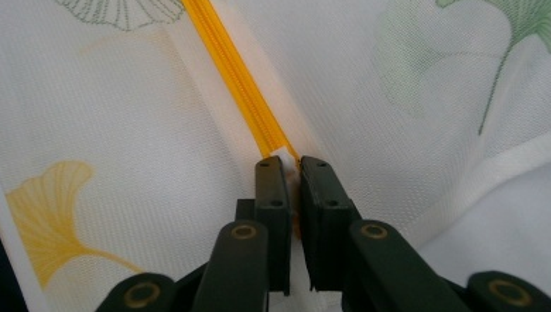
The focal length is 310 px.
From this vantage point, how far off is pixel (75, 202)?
About 0.098 meters.
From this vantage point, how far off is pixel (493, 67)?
About 0.137 meters.
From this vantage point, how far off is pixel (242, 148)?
About 0.108 meters.
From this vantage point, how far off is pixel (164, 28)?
About 0.125 meters.
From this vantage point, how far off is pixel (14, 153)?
About 0.100 meters.
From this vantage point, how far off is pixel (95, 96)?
About 0.105 meters.
